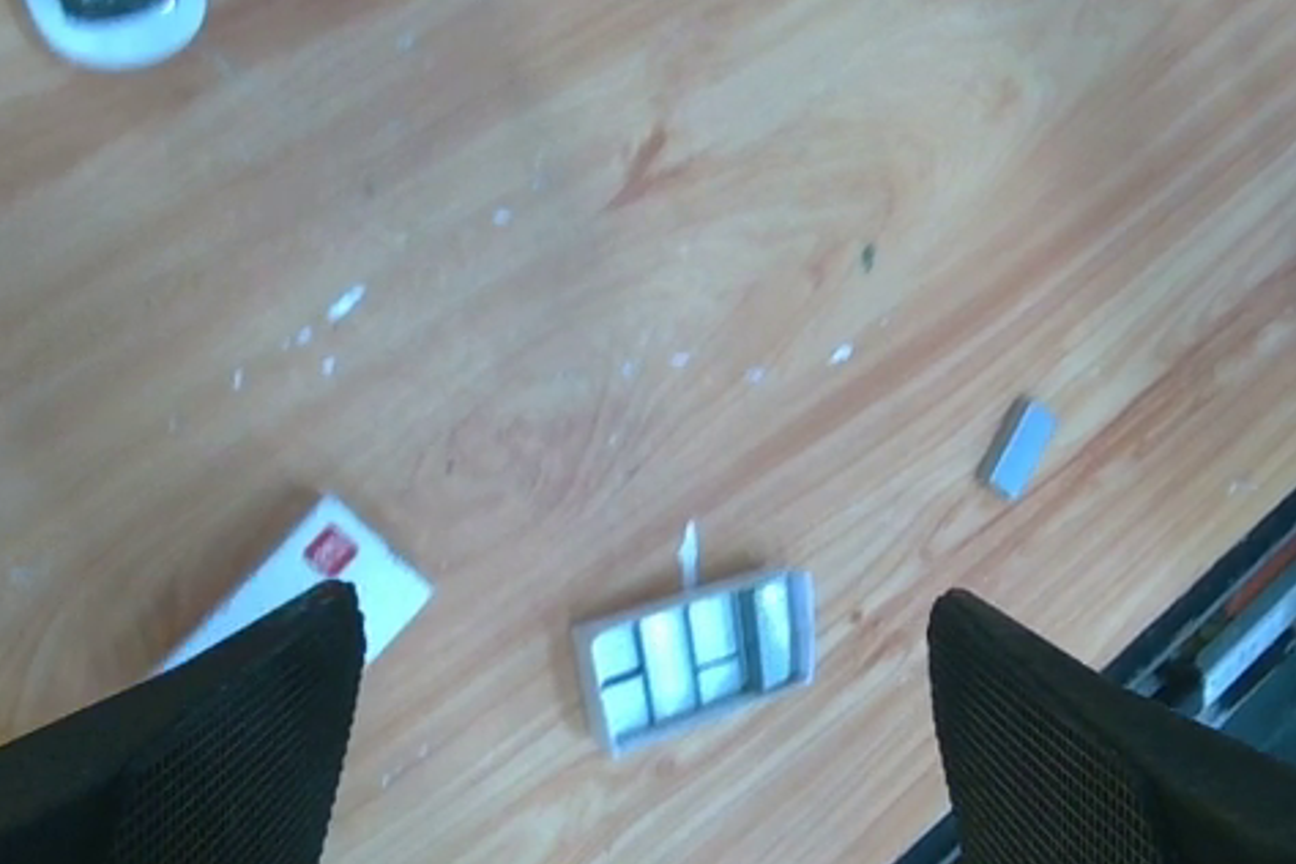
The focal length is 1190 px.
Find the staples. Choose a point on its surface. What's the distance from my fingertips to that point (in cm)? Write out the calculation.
Where the fingertips would meet: at (638, 605), depth: about 14.9 cm
Staples: at (695, 657), depth: about 28.6 cm
Ahead = object depth - fingertip depth = 28.6 - 14.9 = 13.7 cm
Right of the fingertips: about 1.3 cm
Down from the fingertips: about 3.0 cm
Total distance = sqrt(ahead^2 + right^2 + down^2) = sqrt(13.7^2 + 1.3^2 + 3.0^2) = 14.1 cm
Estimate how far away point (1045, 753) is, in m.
0.10
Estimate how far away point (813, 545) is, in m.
0.31
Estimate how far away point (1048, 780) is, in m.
0.10
